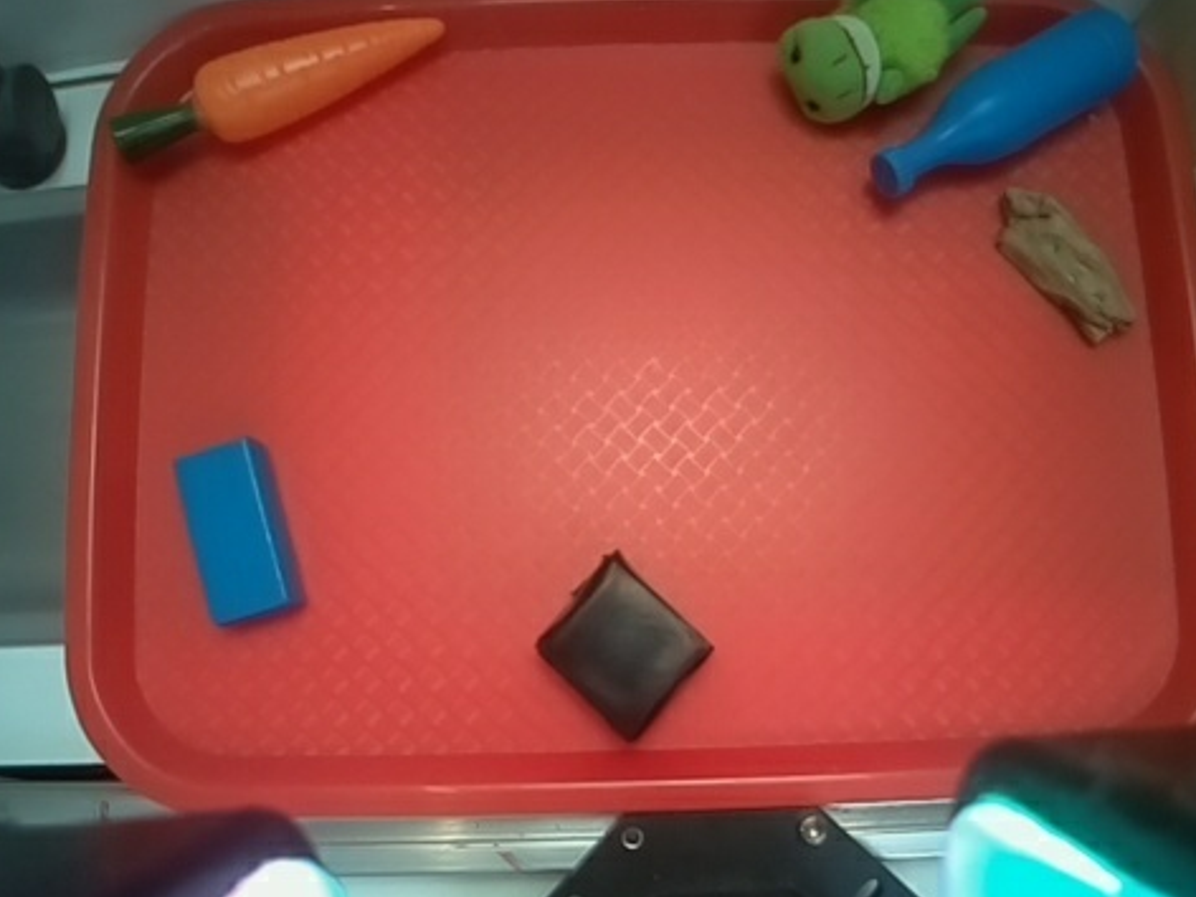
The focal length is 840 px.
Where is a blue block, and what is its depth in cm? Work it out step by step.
Location: (236, 530)
Edge pixels: (216, 448), (259, 620)
Size in the image = √((259 − 216)² + (620 − 448)²) = 177 px
Physical size ≈ 6.2 cm
Distance = focal length × physical size / size in the image = 840 × 6.2 / 177 = 29.4 cm
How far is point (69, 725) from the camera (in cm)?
29.5
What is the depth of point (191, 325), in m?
0.297
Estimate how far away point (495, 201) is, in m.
0.302
